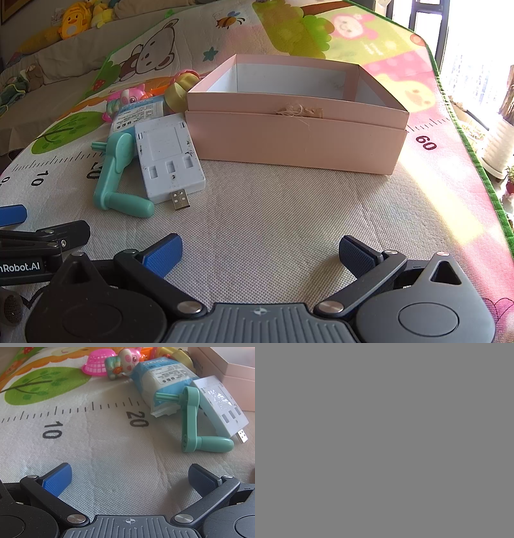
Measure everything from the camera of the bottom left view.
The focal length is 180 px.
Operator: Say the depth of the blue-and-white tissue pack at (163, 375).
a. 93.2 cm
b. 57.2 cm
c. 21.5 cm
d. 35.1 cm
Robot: c
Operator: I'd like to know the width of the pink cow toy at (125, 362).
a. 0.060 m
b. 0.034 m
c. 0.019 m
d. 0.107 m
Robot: a
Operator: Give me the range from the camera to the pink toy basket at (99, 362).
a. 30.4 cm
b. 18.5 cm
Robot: a
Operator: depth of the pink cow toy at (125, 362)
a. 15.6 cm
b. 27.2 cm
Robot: b
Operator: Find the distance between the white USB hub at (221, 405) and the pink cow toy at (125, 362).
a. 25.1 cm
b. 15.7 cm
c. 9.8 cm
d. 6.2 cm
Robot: b
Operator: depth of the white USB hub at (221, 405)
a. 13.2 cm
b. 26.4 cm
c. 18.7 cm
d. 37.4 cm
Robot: c
